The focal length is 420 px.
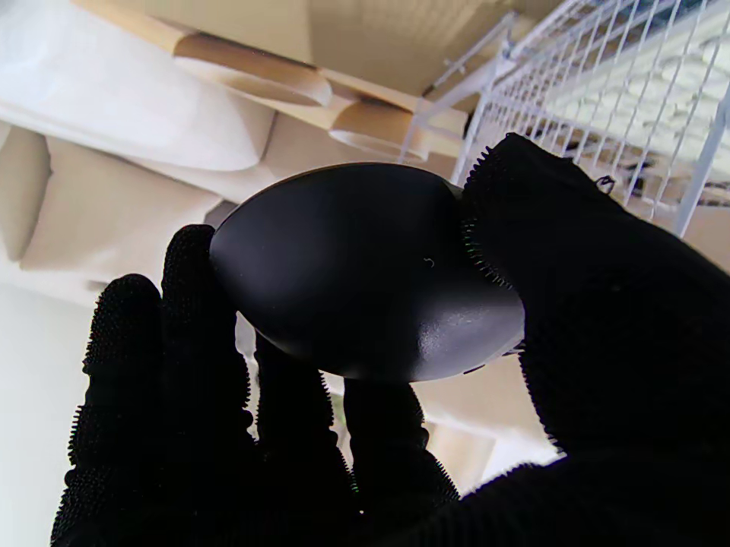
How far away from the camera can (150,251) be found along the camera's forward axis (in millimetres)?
574

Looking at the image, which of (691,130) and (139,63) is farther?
(139,63)

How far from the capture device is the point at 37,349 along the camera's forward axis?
591 millimetres

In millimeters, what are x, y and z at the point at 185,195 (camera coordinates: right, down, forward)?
(-257, -111, 571)

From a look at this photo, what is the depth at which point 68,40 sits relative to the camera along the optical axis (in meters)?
0.508

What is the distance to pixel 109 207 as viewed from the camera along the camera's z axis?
1.827ft

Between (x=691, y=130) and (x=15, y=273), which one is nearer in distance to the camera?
(x=691, y=130)

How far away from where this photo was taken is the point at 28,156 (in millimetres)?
533

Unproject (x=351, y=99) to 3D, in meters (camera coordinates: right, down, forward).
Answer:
(-0.020, -0.238, 0.570)

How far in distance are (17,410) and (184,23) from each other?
0.631 meters

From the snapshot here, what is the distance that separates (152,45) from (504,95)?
1.597 feet

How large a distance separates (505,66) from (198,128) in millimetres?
432

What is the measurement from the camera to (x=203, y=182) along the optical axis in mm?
571

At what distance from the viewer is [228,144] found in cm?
56.6

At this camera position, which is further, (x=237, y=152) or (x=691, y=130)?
(x=237, y=152)

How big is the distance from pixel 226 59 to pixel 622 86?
468 mm

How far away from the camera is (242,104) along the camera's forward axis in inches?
22.19
